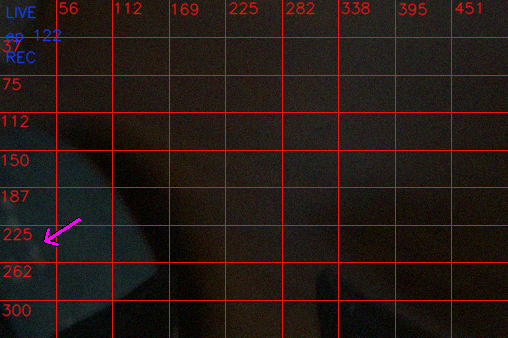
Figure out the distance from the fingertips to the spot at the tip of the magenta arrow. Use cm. 18.7
